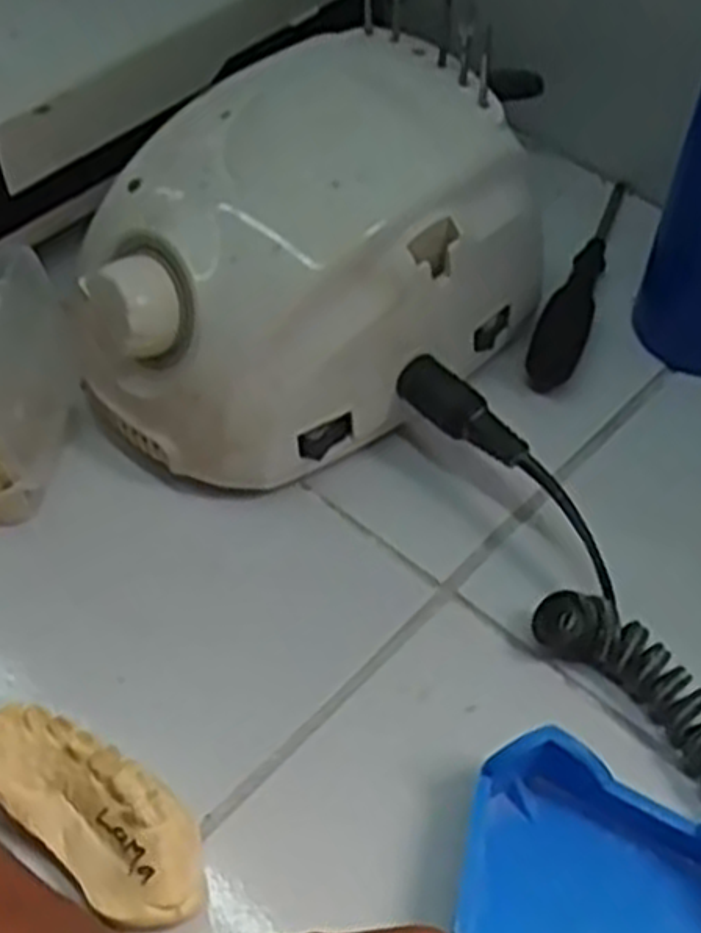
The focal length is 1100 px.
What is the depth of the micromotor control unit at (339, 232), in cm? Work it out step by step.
Opposite edges: (78, 260), (543, 260)
Physical size ≈ 14.7 cm
Size in the image = 543 - 78 = 465 px
Depth = focal length × physical size / size in the image = 1100 × 14.7 / 465 = 34.8 cm
